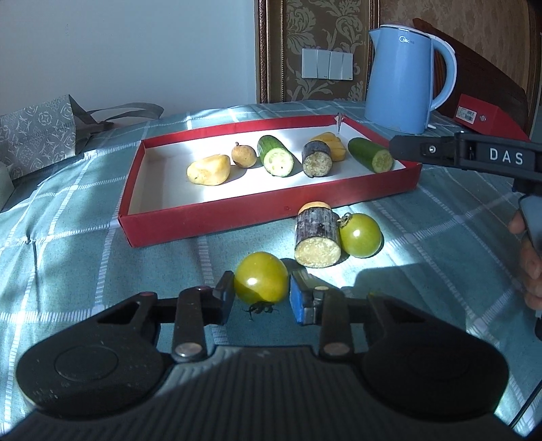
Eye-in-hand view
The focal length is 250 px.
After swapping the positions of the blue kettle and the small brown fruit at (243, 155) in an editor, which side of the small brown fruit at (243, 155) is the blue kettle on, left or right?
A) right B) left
B
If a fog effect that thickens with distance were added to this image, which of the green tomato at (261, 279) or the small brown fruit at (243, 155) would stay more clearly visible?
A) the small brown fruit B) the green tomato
B
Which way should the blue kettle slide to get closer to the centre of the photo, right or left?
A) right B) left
B
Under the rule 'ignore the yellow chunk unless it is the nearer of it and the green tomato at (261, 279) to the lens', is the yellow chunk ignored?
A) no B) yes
B
